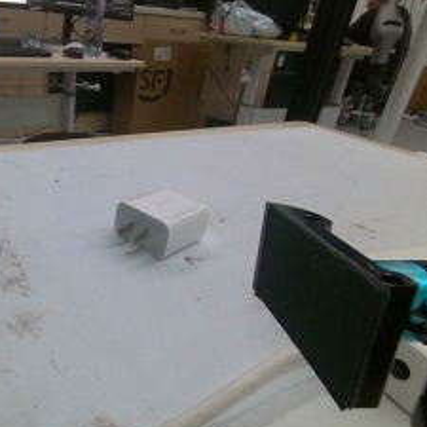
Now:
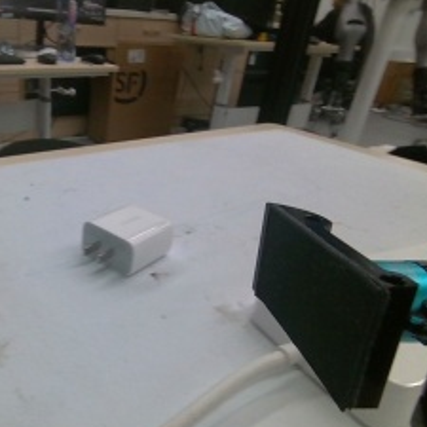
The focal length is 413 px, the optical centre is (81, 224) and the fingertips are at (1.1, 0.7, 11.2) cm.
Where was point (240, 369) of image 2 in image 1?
[278, 353]
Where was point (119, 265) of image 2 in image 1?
[152, 247]
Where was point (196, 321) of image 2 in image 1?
[232, 305]
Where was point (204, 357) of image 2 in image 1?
[241, 340]
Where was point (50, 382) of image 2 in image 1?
[84, 355]
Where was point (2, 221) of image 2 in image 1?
[33, 201]
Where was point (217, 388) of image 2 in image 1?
[257, 368]
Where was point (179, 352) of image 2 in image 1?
[215, 333]
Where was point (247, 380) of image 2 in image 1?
[286, 365]
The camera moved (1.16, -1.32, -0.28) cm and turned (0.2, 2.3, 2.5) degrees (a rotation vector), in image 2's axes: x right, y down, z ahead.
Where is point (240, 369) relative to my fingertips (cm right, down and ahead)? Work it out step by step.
Match in image 1: (278, 353)
Lens distortion: small
Corrected for the turn = (278, 353) rotated by (-0.2, -2.3, -2.5) degrees = (264, 344)
Parallax in y = 344 - 369 = -25 px
Pixels from centre = 344 - 224 = 120 px
Depth = (focal length · move down - pixels from centre · move ahead) / parallax = (413 · (-1.32) - 120 · (-0.28)) / (-25) = (-545.16 - (-33.6)) / (-25) = -511.56 / (-25) = 20.5 cm
Right of the camera = (x - centre x) · depth / focal length = (240 - 81) · 20.5 / 413 = 7.9 cm
Down from the camera = (y - centre y) · depth / focal length = (369 - 224) · 20.5 / 413 = 7.2 cm
From the fingertips = (right, down, depth) - fingertips = (7.9, 7.2, 20.5) - (1.1, 0.7, 11.2) = (6.8, 6.5, 9.3) cm
Is that point where the fingertips would close? no
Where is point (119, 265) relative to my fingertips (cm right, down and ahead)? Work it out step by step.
Match in image 1: (152, 247)
Lens distortion: small
Corrected for the turn = (152, 247) rotated by (-0.2, -2.3, -2.5) degrees = (136, 246)
Parallax in y = 246 - 265 = -19 px
Pixels from centre = 246 - 224 = 22 px
Depth = (focal length · move down - pixels from centre · move ahead) / parallax = (413 · (-1.32) - 22 · (-0.28)) / (-19) = (-545.16 - (-6.16)) / (-19) = -539 / (-19) = 28.4 cm
Right of the camera = (x - centre x) · depth / focal length = (119 - 81) · 28.4 / 413 = 2.6 cm
Down from the camera = (y - centre y) · depth / focal length = (265 - 224) · 28.4 / 413 = 2.8 cm
From the fingertips = (right, down, depth) - fingertips = (2.6, 2.8, 28.4) - (1.1, 0.7, 11.2) = (1.5, 2.1, 17.2) cm
Is that point where the fingertips would close? no
